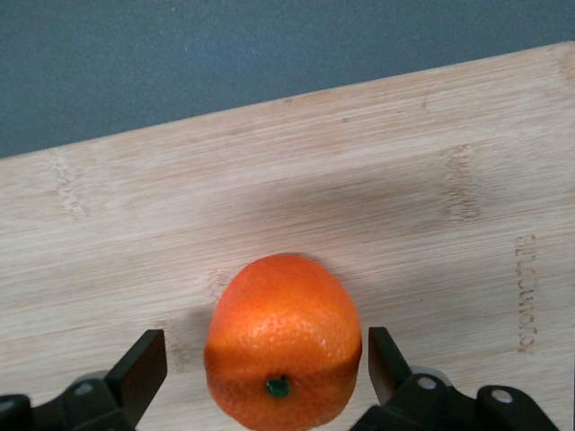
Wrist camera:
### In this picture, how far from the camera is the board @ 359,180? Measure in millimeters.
163 millimeters

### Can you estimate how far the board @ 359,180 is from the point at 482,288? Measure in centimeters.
8.6 centimeters

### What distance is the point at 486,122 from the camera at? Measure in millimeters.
156 millimeters

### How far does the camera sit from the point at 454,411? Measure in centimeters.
9.9 centimeters

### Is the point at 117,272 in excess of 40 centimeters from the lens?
no

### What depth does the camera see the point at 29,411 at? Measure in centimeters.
9.9 centimeters

